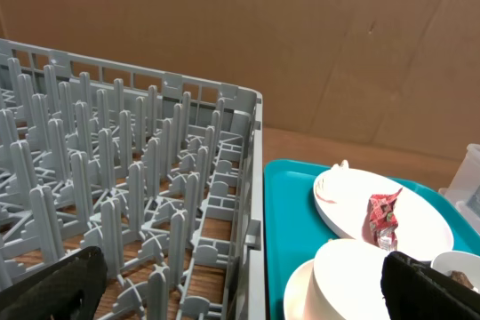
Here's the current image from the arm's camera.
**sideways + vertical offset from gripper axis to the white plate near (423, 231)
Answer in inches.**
Right 9.4 in; down 7.1 in

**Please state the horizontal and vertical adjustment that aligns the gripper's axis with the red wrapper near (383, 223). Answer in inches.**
Right 6.3 in; down 5.5 in

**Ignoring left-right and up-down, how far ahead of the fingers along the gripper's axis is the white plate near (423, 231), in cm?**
23.3 cm

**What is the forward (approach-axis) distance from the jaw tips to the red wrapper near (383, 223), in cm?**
19.8 cm

